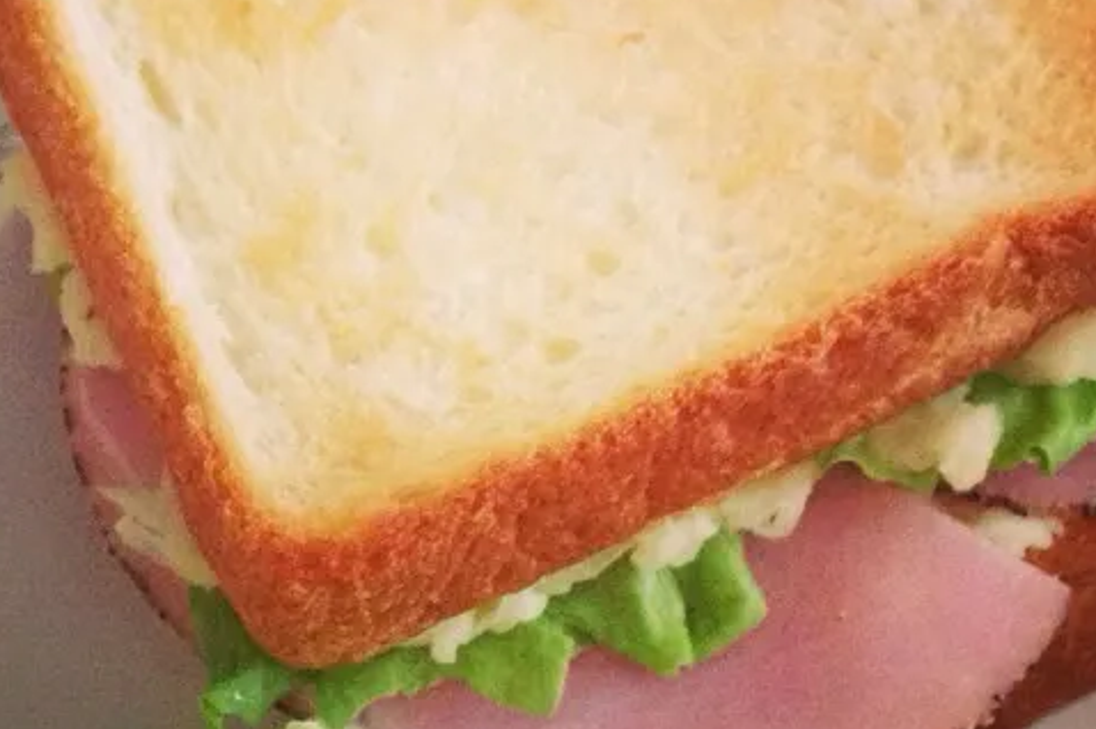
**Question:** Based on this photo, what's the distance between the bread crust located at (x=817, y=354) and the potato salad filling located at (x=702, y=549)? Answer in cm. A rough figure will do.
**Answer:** That's roughly 2cm.

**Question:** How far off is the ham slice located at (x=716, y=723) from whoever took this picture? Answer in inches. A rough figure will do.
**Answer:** Its depth is about 12in.

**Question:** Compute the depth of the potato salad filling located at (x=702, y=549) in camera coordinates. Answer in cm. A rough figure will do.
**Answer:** Its depth is about 29cm.

